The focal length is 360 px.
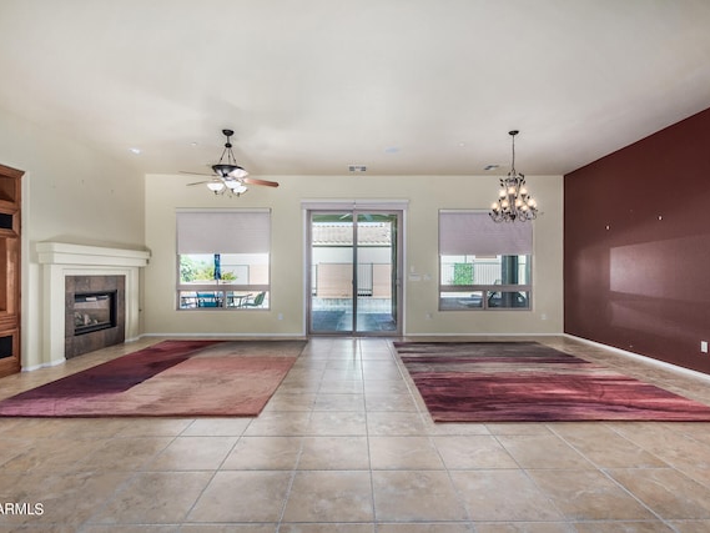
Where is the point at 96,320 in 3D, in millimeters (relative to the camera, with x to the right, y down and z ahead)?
(-4098, 850, 5734)

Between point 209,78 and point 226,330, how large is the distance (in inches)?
188

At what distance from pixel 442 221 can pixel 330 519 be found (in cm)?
594

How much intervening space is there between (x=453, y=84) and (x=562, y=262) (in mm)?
4886

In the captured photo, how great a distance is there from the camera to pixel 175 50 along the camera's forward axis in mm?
3042

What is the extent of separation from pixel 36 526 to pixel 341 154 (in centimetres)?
517

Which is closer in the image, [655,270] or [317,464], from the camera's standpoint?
[317,464]

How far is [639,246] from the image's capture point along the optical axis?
201 inches

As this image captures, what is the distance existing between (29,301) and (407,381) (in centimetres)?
476

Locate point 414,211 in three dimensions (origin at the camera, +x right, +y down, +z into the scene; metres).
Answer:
(1.17, -1.07, 7.02)

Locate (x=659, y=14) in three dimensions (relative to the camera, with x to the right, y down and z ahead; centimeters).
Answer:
(220, -182, 260)

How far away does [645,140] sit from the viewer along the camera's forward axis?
5.01 m

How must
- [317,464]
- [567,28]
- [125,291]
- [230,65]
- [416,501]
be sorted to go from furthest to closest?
1. [125,291]
2. [230,65]
3. [567,28]
4. [317,464]
5. [416,501]

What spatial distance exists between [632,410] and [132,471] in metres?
3.95

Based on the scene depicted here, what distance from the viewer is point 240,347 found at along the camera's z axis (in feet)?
19.5

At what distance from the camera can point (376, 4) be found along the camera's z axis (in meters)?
2.52

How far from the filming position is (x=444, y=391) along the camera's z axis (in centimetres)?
368

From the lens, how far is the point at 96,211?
566 centimetres

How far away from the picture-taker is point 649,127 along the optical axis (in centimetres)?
467

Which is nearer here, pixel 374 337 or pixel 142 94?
pixel 142 94

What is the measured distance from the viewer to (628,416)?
10.0 feet

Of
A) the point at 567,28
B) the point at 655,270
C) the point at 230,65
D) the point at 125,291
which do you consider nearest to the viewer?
the point at 567,28

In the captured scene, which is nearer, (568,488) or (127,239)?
(568,488)
